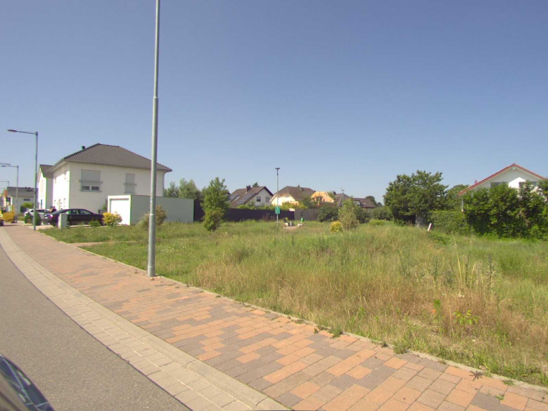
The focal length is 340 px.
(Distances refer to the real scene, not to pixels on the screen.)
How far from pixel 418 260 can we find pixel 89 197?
30741mm

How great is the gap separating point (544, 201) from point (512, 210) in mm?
2608

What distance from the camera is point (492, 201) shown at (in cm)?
3237

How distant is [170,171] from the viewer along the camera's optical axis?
37.8 m

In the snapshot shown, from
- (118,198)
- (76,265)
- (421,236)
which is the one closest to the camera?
(76,265)

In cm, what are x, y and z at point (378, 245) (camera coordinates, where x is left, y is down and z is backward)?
(-513, 191, -1648)

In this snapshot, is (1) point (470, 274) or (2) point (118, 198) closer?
(1) point (470, 274)

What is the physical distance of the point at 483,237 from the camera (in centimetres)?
3335

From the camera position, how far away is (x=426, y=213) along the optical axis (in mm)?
37207

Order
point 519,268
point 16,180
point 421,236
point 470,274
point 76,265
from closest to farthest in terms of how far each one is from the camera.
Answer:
1. point 76,265
2. point 470,274
3. point 519,268
4. point 421,236
5. point 16,180

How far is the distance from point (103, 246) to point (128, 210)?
17.6 metres

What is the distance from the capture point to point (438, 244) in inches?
1008

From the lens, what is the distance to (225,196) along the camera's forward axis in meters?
31.6

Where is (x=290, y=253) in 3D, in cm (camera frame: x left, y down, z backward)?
(-54, 154, -1111)

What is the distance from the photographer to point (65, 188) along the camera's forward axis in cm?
3361

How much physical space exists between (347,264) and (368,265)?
778mm

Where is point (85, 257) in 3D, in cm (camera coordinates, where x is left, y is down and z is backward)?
(572, 152, -1060)

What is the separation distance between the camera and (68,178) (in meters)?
32.7

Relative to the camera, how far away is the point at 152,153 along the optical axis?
24.5 ft

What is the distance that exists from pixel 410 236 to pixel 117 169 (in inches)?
1118

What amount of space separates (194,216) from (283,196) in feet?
147

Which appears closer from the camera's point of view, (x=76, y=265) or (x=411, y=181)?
(x=76, y=265)

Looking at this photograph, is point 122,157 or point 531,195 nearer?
point 531,195
